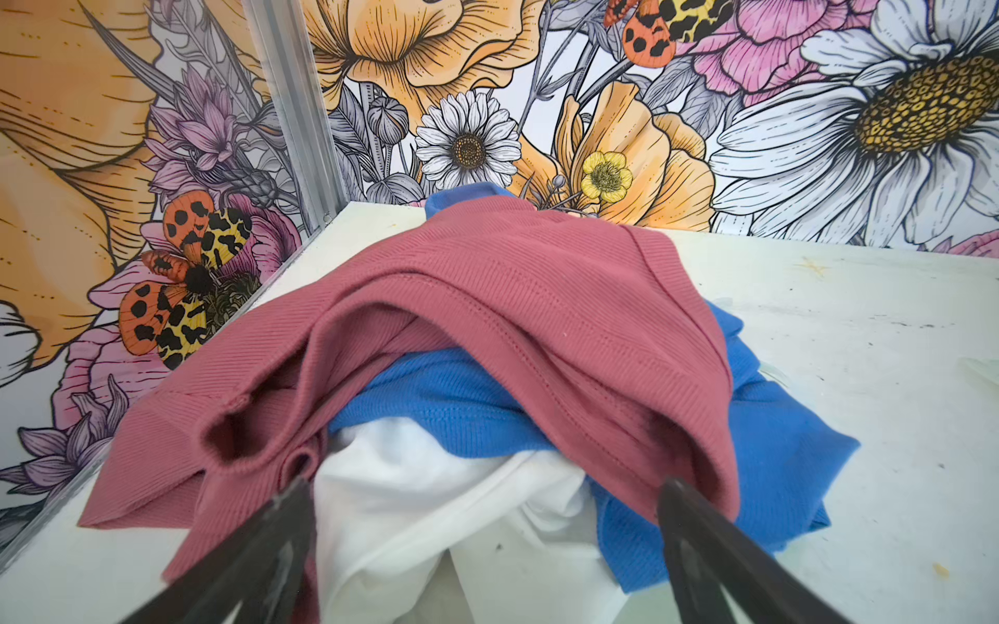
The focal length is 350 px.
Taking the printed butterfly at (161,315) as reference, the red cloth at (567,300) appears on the right side in the photo.
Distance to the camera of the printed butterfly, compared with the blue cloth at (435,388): farther.
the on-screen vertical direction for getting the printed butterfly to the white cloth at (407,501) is down
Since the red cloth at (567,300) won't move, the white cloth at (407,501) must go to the right in the image to meet it.
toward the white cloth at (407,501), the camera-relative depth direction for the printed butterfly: closer
